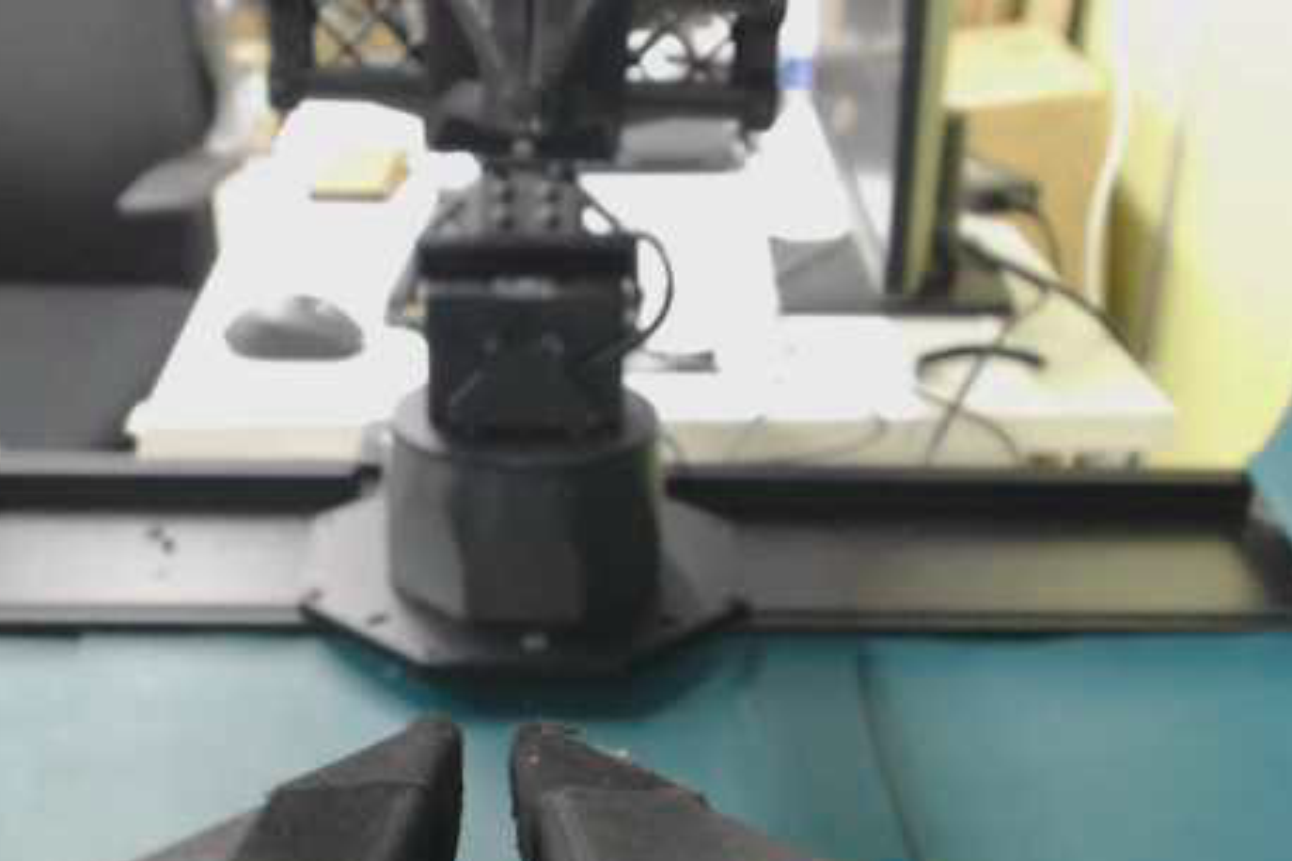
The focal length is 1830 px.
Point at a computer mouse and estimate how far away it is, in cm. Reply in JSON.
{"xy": [291, 328], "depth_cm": 123.9}
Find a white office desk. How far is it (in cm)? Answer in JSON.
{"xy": [827, 371], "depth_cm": 117.1}
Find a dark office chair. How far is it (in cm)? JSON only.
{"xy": [9, 142], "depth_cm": 190.6}
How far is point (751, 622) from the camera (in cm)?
81.5
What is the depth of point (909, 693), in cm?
77.1
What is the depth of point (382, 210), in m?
1.536
